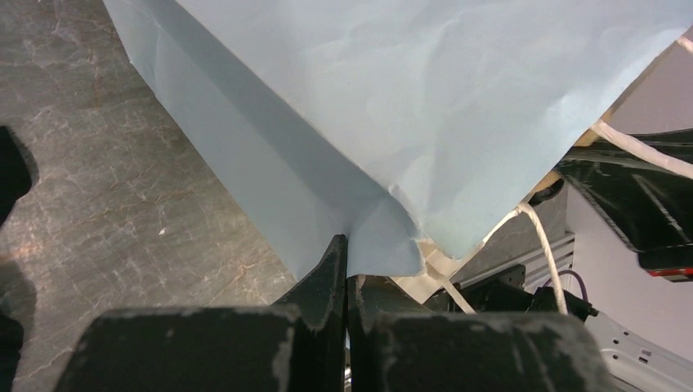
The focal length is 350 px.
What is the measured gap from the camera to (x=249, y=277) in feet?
1.138

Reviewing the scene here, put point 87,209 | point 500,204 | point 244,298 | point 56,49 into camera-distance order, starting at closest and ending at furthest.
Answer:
point 500,204, point 56,49, point 87,209, point 244,298

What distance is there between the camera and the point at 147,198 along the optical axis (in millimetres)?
286

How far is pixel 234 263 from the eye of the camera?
0.336m

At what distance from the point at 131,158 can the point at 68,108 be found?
0.169 ft

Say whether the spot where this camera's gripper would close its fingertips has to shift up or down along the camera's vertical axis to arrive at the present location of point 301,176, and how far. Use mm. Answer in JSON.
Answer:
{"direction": "up", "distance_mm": 26}

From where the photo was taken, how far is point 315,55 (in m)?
0.127

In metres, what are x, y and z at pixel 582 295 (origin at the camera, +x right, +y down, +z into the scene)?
(0.501, 0.213, 0.762)

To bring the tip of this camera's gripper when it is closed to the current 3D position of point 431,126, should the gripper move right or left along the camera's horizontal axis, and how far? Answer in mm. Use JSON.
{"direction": "right", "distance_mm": 27}

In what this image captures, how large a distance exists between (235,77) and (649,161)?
0.180 metres

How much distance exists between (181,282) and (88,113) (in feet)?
0.501

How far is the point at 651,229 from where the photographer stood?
7.29 inches

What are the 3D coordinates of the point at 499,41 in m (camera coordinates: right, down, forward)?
(0.054, -0.057, 0.129)

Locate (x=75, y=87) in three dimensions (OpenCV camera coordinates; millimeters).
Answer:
(-197, -78, 249)

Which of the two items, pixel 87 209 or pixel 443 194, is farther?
pixel 87 209

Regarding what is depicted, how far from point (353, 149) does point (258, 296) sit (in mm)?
290

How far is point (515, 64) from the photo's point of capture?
12.2 cm

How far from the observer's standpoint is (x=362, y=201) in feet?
0.365

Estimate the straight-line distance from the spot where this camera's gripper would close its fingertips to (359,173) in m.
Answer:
0.051

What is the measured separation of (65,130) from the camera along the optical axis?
9.82 inches

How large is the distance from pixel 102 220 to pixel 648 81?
0.820 m

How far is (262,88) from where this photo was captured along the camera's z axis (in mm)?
125

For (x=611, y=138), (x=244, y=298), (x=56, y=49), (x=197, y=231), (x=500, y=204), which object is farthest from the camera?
(x=244, y=298)

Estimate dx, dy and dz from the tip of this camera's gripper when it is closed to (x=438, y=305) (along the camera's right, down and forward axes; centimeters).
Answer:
(13.0, 14.1, 37.2)

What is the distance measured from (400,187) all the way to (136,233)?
26.7 cm

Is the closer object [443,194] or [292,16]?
[443,194]
